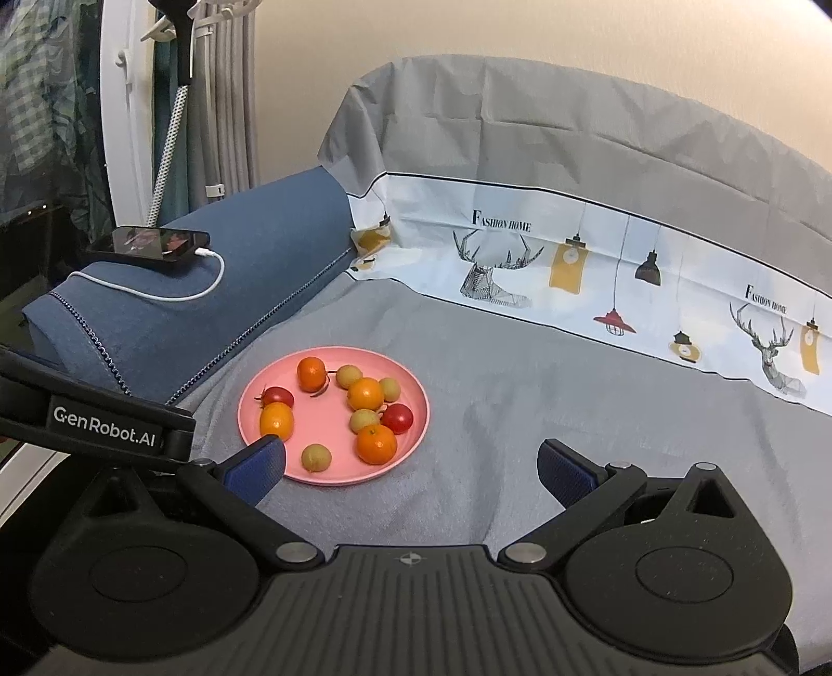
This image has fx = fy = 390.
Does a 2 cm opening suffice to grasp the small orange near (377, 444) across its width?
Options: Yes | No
No
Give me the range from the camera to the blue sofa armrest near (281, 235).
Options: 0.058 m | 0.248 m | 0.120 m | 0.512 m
0.512 m
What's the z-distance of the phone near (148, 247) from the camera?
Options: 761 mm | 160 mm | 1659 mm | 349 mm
349 mm
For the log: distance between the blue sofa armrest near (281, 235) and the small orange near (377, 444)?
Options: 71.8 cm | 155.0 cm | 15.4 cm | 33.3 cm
33.3 cm
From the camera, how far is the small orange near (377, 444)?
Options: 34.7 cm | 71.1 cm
34.7 cm
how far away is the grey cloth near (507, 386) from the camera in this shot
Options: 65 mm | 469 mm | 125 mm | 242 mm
469 mm
